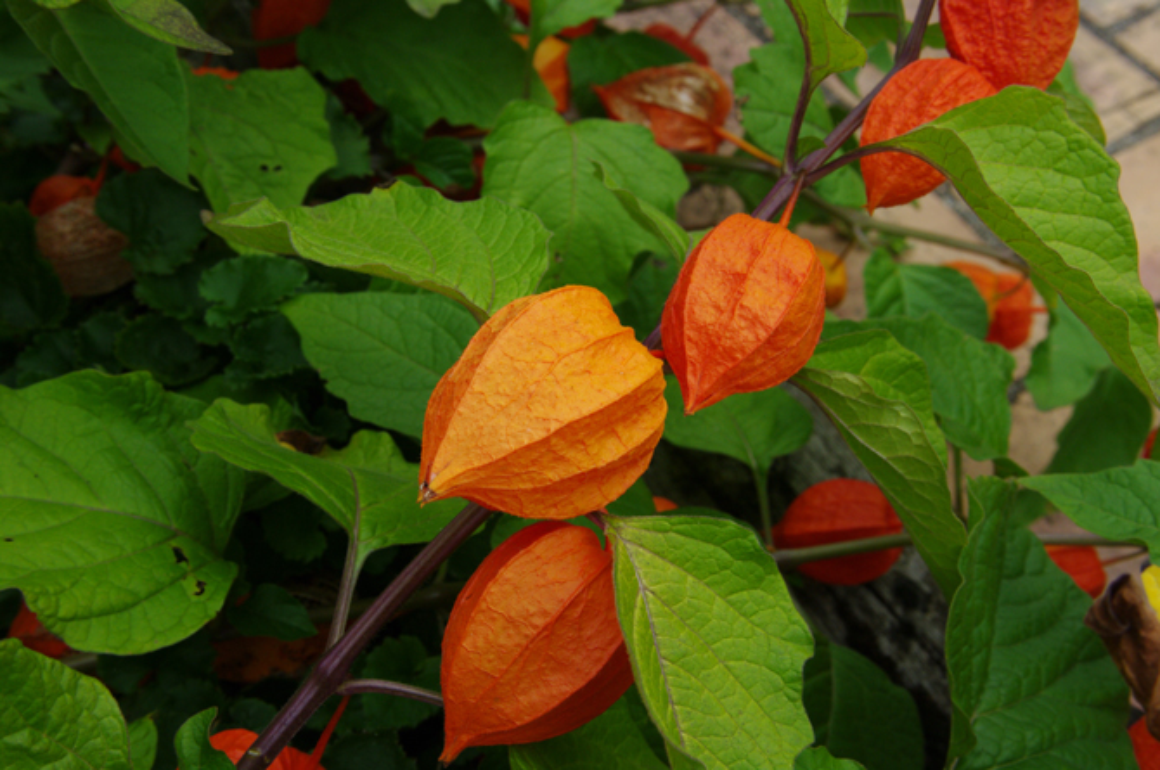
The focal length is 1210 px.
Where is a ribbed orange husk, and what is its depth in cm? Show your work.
Position in the image: (544, 410)
Edge pixels: (419, 497), (641, 345)
Span in pixels = sqrt((641 - 419)**2 + (497 - 345)**2) = 269 px
True span ~ 5.0 cm
Distance from the camera = focal length * true span / span in pixels = 1210 * 5.0 / 269 = 22.5 cm
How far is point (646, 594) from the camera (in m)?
0.240
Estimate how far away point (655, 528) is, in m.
0.251
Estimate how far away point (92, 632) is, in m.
0.278
